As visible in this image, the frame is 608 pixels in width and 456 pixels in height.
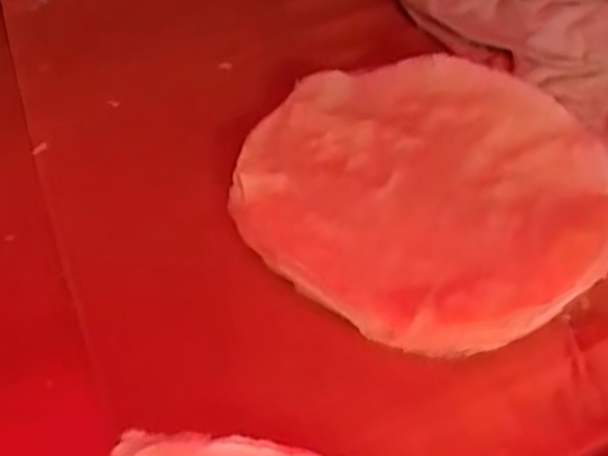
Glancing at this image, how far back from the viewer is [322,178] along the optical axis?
26.73 inches

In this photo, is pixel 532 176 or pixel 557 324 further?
pixel 532 176

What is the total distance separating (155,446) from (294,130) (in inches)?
14.07

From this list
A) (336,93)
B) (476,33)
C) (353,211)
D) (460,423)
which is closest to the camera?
(460,423)

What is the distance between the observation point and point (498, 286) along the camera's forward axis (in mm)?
610

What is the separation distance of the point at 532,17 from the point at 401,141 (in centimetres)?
26.1

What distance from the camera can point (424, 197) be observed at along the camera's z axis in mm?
676

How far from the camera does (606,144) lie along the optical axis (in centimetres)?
72.9

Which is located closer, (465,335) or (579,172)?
(465,335)

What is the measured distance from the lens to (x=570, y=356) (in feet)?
1.910

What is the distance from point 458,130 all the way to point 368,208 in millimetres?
144

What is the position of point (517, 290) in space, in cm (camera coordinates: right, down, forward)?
(17.9, 5.2, 60.6)

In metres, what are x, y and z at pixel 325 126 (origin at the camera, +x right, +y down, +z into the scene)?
(0.021, -0.101, 0.706)

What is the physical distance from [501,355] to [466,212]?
0.479 ft

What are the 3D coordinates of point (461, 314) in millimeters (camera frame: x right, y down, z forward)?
(129, 70, 589)

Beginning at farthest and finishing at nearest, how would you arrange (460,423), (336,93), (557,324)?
1. (336,93)
2. (557,324)
3. (460,423)

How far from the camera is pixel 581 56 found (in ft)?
2.673

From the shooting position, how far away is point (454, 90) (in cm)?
75.5

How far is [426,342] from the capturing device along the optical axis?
22.67 inches

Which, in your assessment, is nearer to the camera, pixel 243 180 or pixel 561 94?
pixel 243 180

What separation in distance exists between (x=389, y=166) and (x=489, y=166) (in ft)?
0.328

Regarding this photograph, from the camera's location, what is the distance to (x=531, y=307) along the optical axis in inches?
23.51

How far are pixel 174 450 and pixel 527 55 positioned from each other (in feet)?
1.982
